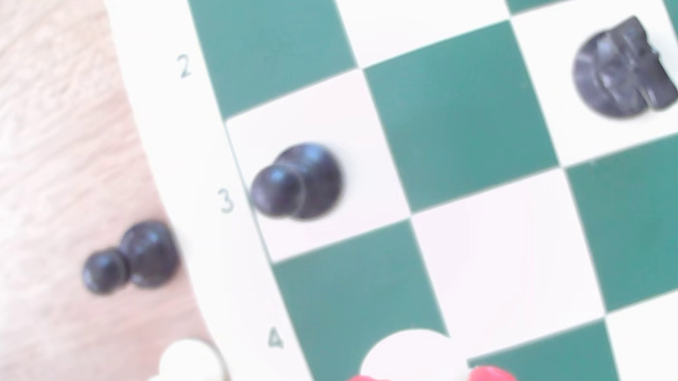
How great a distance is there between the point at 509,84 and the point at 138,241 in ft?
0.33

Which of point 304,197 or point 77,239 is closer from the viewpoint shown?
point 304,197

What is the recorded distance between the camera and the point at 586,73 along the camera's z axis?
0.488 ft

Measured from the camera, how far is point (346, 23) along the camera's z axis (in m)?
0.16

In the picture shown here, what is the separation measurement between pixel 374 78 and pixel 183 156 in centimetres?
5.3

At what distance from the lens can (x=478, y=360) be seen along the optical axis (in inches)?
6.39

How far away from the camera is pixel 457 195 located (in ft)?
0.53

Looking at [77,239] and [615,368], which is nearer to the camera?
[615,368]

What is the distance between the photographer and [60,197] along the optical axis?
188mm

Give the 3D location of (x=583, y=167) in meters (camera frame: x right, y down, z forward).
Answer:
(0.056, -0.006, 0.153)

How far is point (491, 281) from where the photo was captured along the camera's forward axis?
16.0 cm

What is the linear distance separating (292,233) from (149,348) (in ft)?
0.18

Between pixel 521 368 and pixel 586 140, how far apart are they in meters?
0.06

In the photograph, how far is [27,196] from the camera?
19.1 cm

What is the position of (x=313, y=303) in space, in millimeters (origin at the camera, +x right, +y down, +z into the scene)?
(-6, 28, 171)

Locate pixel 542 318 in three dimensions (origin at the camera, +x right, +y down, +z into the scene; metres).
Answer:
(0.048, 0.030, 0.158)

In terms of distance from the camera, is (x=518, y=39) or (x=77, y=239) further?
(x=77, y=239)

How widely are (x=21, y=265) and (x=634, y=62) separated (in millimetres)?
178

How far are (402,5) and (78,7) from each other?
94mm

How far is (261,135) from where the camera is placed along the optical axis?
0.17m

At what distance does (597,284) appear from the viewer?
15.4 centimetres
